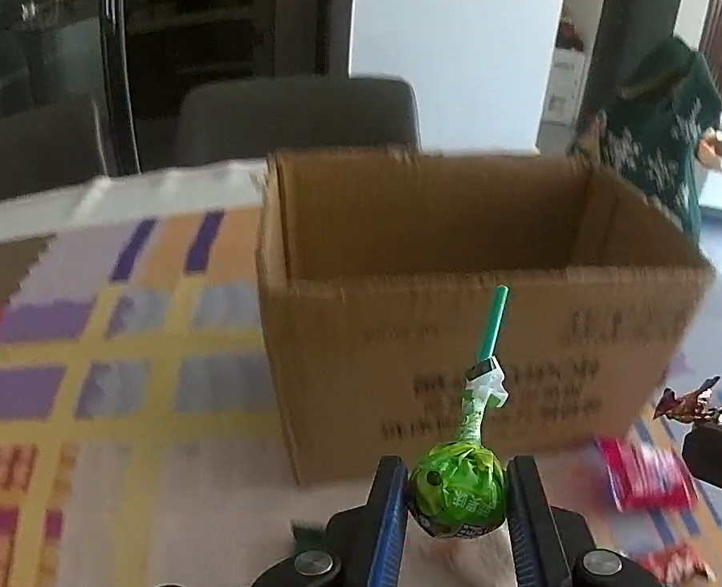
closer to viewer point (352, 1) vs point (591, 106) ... point (352, 1)
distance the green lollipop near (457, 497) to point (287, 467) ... 21.9cm
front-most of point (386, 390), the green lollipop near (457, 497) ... the green lollipop near (457, 497)
